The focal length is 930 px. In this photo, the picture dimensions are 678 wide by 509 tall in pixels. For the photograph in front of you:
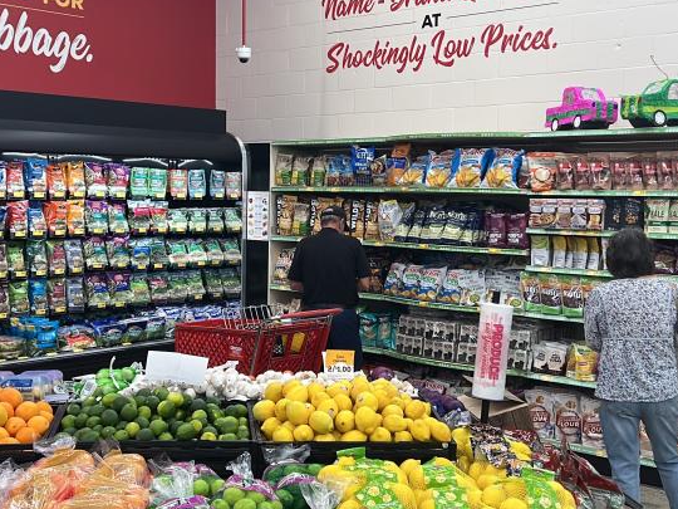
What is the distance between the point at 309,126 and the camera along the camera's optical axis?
809cm

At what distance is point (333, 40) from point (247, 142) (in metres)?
1.15

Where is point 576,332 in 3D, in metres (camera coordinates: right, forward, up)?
(1.66, 6.48, -0.54)

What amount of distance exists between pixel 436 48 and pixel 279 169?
1.60 meters

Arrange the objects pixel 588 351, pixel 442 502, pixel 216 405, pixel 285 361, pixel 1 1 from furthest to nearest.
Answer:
1. pixel 1 1
2. pixel 588 351
3. pixel 285 361
4. pixel 216 405
5. pixel 442 502

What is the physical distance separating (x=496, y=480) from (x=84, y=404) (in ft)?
5.06

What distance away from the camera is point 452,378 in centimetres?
682

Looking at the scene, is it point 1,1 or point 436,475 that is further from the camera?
point 1,1

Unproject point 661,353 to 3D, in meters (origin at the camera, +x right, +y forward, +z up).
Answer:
(1.52, 4.40, -0.47)

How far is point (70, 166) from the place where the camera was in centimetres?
672

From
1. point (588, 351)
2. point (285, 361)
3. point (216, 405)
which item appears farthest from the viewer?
point (588, 351)

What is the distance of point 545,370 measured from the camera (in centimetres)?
611

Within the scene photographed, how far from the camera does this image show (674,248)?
5.71 meters

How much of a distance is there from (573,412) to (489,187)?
5.15 feet

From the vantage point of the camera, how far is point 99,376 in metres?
3.85

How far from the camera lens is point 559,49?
6559 millimetres

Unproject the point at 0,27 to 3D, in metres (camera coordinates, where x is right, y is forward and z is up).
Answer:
(-2.61, 7.08, 1.75)

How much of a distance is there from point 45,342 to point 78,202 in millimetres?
1029

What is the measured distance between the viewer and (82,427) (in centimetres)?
323

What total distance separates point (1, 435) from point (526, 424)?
3.22 m

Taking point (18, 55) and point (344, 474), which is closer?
point (344, 474)

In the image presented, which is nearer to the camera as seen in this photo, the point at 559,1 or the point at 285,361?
the point at 285,361

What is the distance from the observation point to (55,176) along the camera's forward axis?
6.60 m
